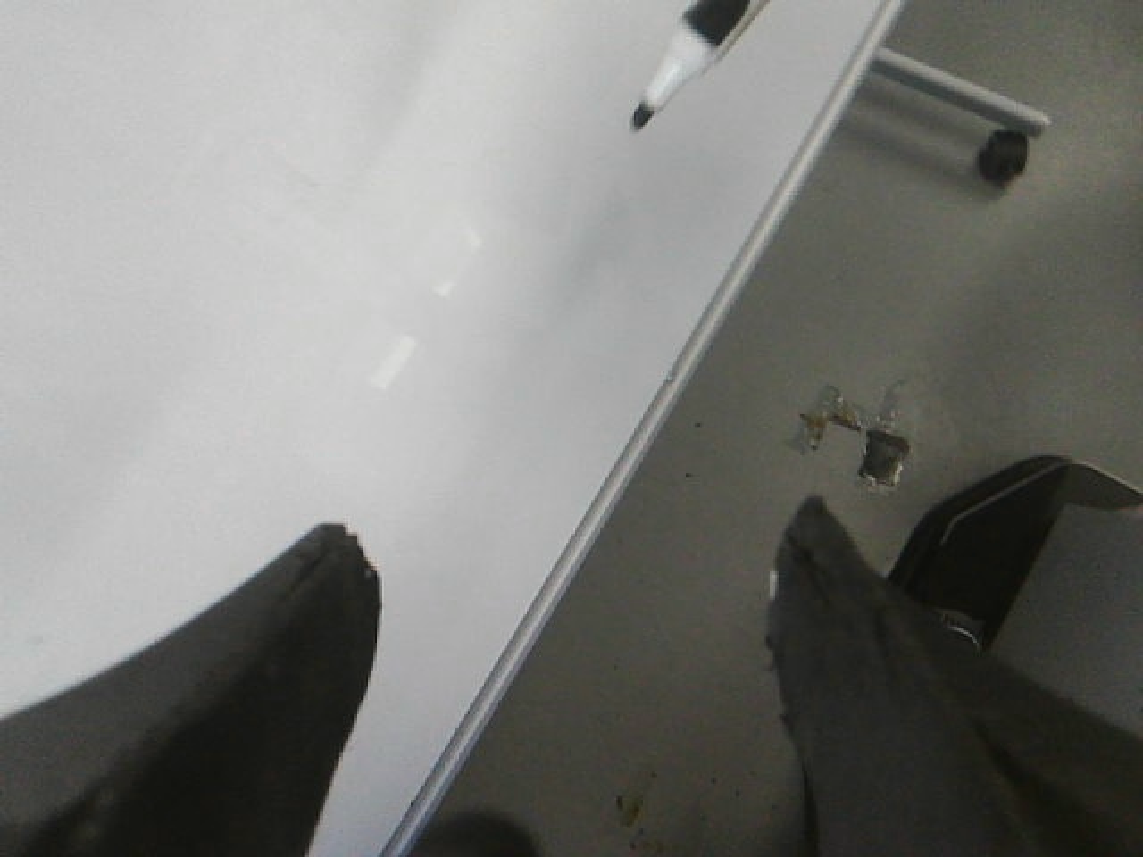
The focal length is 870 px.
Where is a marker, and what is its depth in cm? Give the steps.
Position in the image: (697, 49)
Endpoints: (672, 38), (704, 69)
Apparent size = sqrt((704 - 672)**2 + (69 - 38)**2) = 45 px
Actual size ~ 1.2 cm
Depth = focal length * actual size / apparent size = 870 * 1.2 / 45 = 23.2 cm
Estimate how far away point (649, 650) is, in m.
1.086
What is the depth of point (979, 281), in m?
1.136
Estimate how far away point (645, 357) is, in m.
0.469
